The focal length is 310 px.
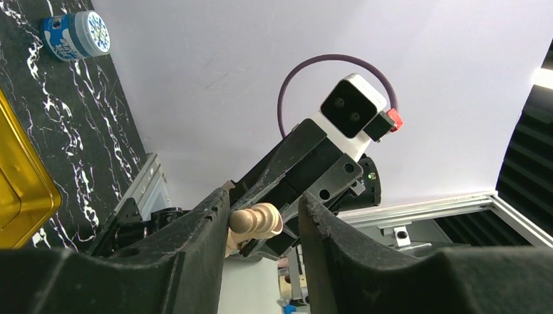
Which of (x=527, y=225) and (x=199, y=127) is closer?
(x=199, y=127)

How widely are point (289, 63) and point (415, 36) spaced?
0.289m

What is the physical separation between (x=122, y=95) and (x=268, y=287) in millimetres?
2407

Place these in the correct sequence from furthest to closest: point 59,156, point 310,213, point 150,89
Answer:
point 150,89 → point 59,156 → point 310,213

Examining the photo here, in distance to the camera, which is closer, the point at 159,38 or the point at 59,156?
the point at 59,156

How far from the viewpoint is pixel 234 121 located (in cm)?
75.1

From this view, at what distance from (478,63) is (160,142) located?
789 millimetres

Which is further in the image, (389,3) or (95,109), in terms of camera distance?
(389,3)

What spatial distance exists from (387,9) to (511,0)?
27.2cm

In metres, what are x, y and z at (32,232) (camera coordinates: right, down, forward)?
(-0.253, 0.078, 0.308)

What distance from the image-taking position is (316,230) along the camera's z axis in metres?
0.091

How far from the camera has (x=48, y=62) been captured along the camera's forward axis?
435mm

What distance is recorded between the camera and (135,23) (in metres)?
0.633

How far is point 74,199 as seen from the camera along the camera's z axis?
0.445 metres

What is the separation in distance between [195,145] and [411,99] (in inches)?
21.51

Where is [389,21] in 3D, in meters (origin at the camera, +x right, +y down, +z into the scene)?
(0.247, -0.295, 0.679)

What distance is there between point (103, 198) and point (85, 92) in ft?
0.609

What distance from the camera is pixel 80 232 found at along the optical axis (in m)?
0.448

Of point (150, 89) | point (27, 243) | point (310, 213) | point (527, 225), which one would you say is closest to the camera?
point (310, 213)

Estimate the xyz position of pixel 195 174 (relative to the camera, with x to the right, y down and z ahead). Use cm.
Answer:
(-21.4, 4.6, 80.8)

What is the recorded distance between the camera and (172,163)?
788 mm

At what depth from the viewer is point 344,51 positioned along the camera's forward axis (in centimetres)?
70.0

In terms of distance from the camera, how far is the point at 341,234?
0.089 metres
